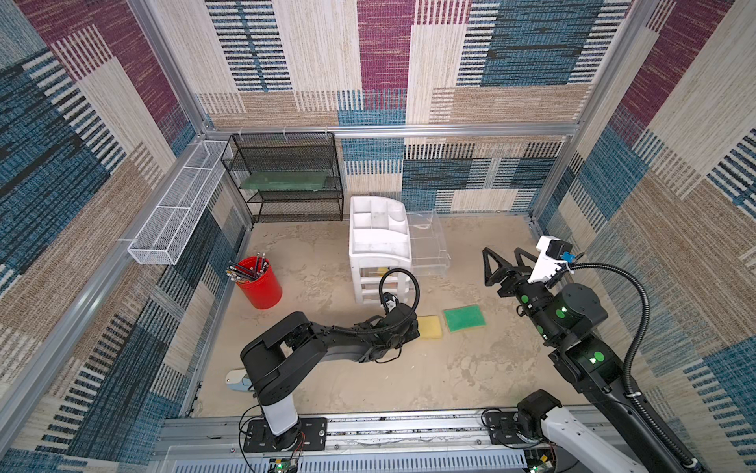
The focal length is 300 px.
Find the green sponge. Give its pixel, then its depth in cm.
(461, 318), 93.0 cm
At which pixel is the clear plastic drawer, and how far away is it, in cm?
(430, 256), 93.4 cm
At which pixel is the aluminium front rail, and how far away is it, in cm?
(460, 439), 74.6 cm
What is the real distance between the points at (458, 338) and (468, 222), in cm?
50.4
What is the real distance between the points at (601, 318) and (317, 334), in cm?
44.7
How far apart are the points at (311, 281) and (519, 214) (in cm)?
89.2
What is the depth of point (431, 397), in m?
0.805
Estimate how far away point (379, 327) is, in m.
0.723
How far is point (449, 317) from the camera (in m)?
0.937
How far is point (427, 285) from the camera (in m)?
1.024
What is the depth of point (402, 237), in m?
0.872
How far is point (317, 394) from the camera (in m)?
0.812
